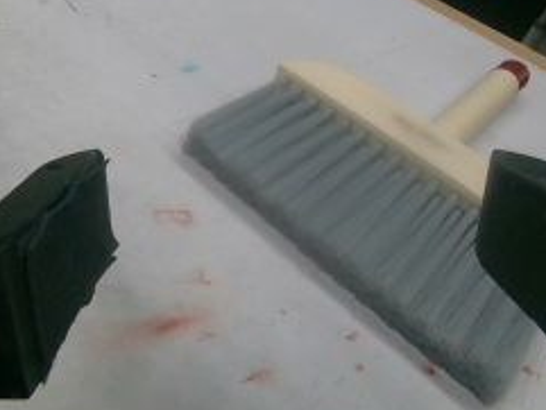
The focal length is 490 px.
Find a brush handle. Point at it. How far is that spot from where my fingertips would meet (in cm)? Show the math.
Where the fingertips would meet: at (294, 191), depth ≈ 11.2 cm
Brush handle: at (488, 98), depth ≈ 28.4 cm
Ahead = object depth - fingertip depth = 28.4 - 11.2 = 17.2 cm
Right of the fingertips ≈ 12.6 cm
Down from the fingertips ≈ -4.4 cm
Distance = √(ahead² + right² + down²) = √(17.2² + 12.6² + (-4.4)²) = 21.8 cm
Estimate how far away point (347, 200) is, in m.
0.196
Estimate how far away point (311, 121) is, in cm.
22.6
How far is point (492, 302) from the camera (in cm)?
17.7
